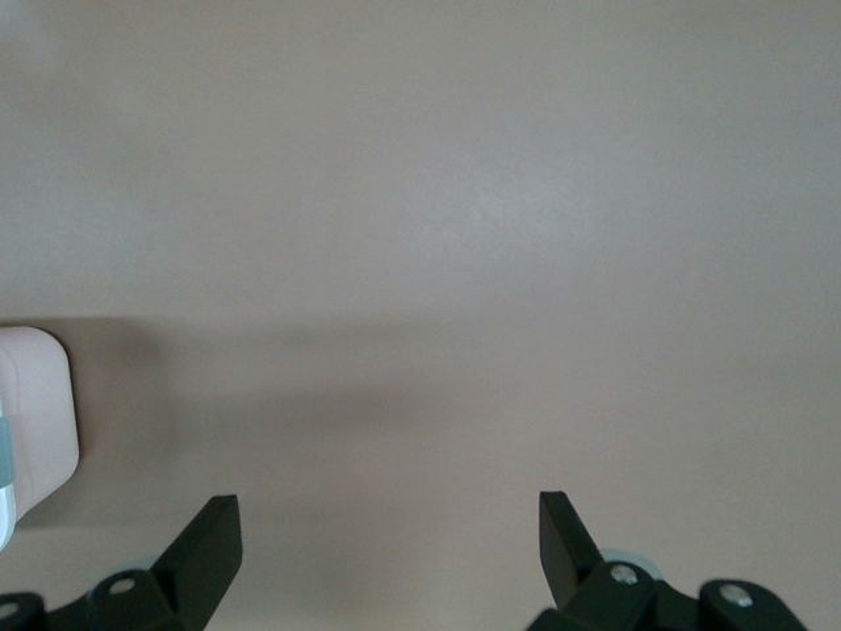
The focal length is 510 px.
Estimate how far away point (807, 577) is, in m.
0.612
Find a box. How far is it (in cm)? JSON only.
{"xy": [33, 408], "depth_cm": 51.3}
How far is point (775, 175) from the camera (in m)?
0.555
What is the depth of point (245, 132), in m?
0.560
